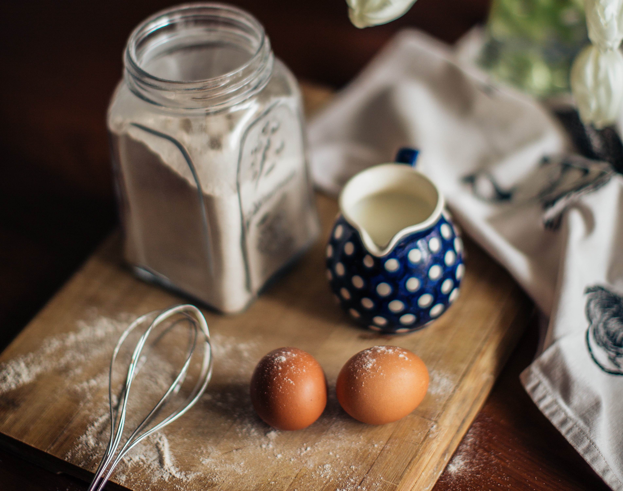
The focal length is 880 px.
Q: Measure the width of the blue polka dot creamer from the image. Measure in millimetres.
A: 85 millimeters
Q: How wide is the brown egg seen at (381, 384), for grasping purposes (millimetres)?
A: 44 millimeters
